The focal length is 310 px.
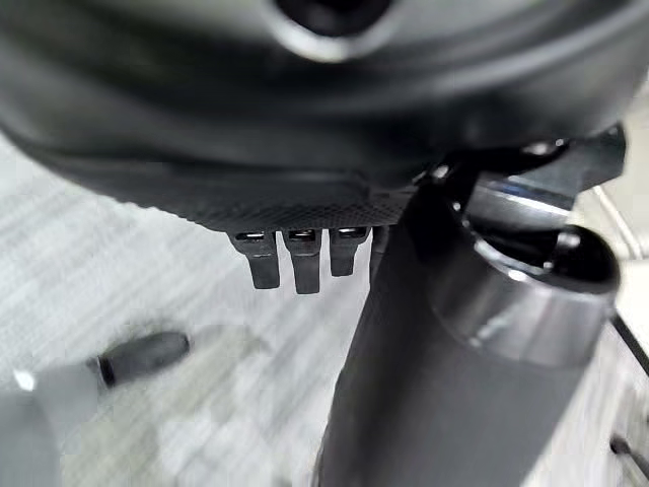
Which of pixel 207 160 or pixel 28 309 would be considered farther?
pixel 28 309

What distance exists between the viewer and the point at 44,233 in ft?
1.76

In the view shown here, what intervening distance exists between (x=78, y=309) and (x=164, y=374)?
0.18 meters

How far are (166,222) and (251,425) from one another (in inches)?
16.71

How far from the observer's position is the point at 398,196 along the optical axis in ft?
0.24

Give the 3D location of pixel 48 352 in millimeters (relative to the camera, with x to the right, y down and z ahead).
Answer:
(-462, 153, 489)

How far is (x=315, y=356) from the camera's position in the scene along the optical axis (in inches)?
25.82

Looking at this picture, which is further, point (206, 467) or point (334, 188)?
point (206, 467)

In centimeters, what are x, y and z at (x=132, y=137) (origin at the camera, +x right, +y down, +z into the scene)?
(-3.4, -2.0, 5.2)

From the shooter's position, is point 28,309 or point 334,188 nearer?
point 334,188

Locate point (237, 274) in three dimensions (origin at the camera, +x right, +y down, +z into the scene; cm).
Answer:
(-20.9, 3.8, 64.0)

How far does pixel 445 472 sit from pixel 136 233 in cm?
67.4

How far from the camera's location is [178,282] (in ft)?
1.95

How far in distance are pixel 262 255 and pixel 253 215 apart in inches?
2.87

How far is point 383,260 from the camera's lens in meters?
0.07

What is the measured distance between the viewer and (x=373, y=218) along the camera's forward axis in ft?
0.29

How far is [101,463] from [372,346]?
0.64 metres

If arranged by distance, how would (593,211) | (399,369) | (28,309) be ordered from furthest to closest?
(593,211), (28,309), (399,369)

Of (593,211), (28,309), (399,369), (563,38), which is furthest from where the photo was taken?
(593,211)

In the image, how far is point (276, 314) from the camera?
64.8 centimetres

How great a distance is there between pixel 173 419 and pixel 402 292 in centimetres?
62.4

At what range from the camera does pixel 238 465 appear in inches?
21.94

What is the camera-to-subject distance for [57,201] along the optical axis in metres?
0.56
